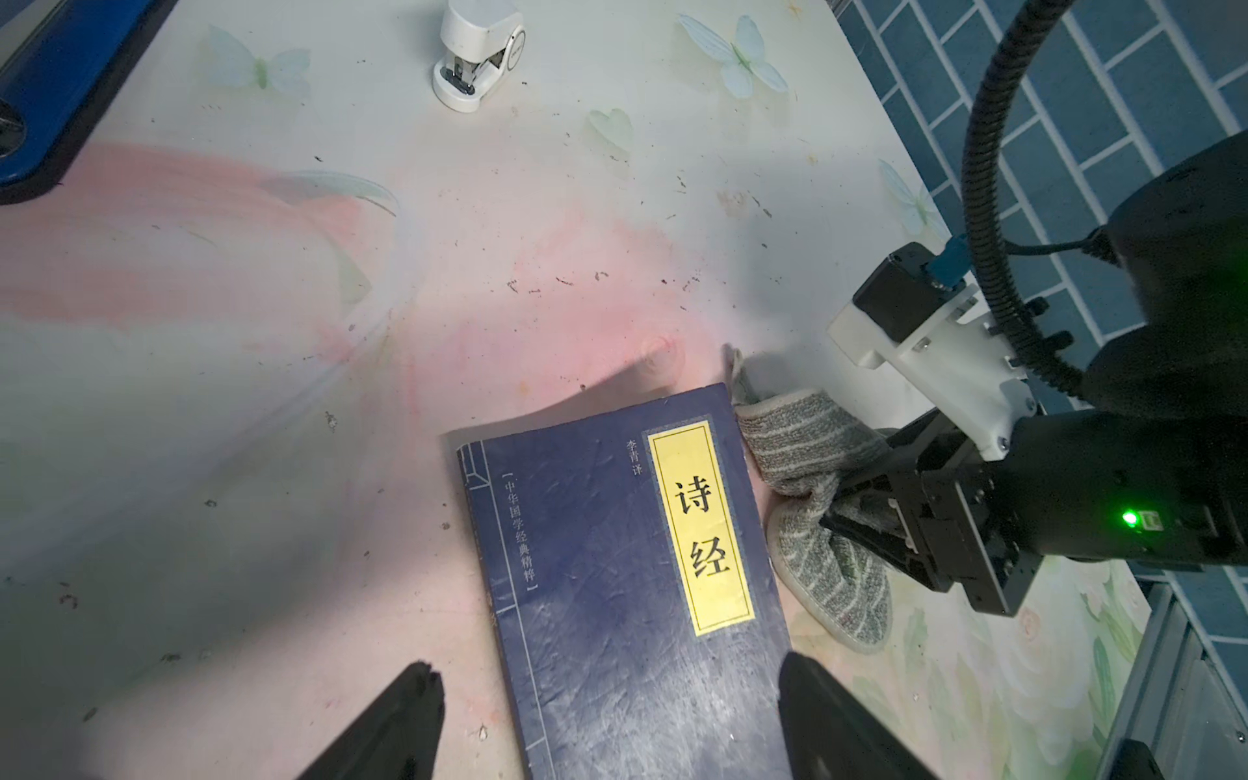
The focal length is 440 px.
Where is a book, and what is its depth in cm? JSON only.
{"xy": [634, 602], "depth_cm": 19.4}
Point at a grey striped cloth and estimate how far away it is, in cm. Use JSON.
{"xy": [808, 442], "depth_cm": 24.6}
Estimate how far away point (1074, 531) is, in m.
0.16
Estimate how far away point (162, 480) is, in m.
0.15
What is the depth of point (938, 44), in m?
0.47
